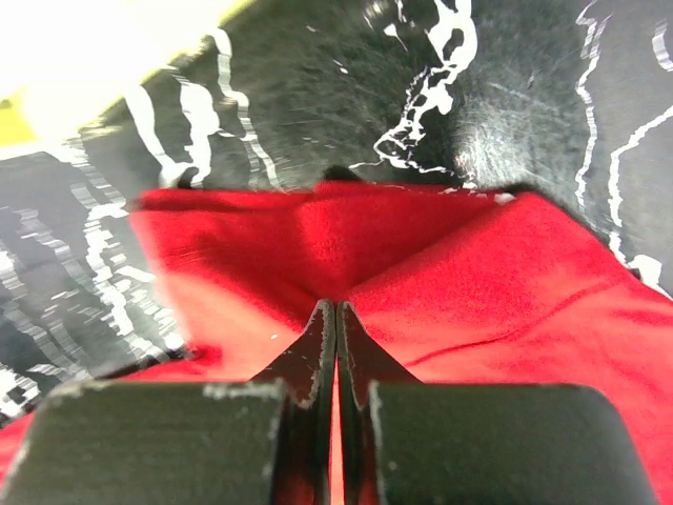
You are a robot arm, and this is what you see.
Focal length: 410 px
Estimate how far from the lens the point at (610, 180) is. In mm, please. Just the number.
160
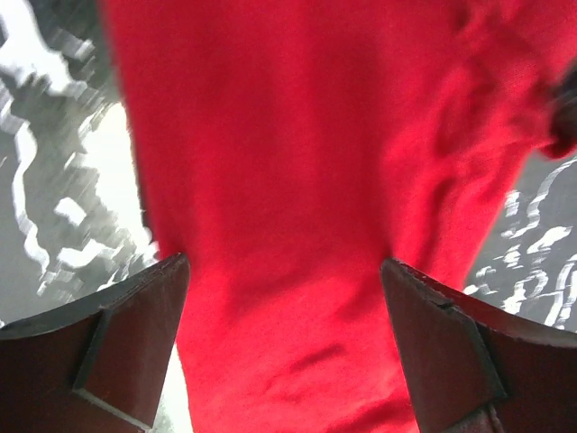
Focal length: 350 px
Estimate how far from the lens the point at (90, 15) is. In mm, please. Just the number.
117
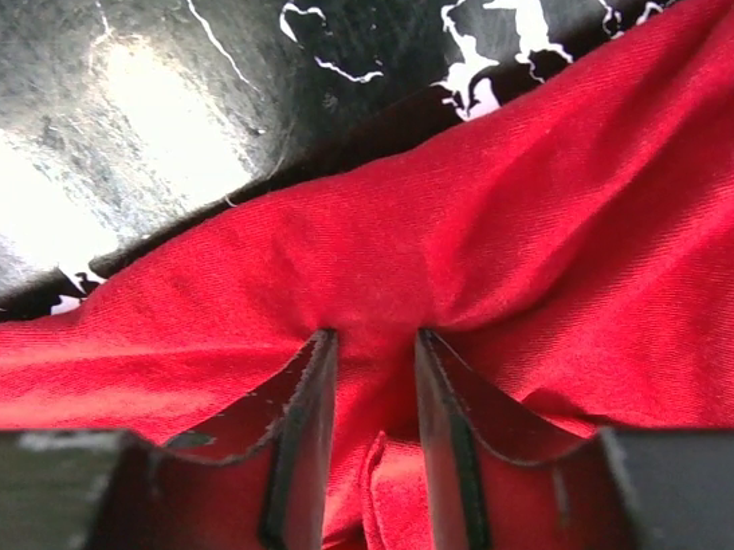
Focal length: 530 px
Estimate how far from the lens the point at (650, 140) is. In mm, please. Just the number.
99
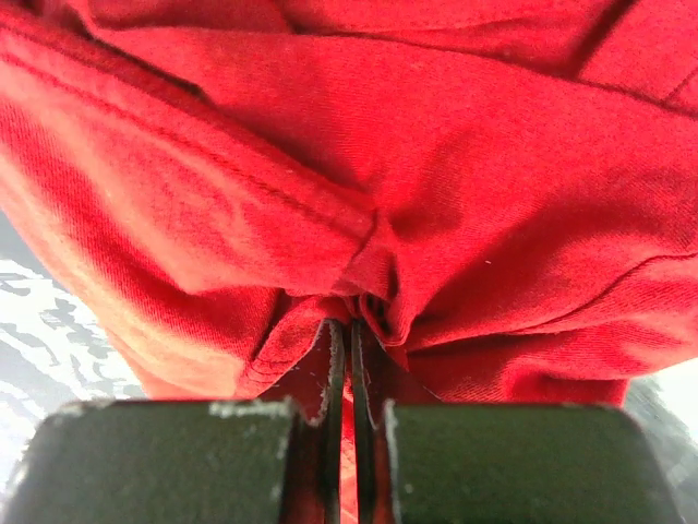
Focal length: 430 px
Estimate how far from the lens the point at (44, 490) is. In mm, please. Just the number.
30
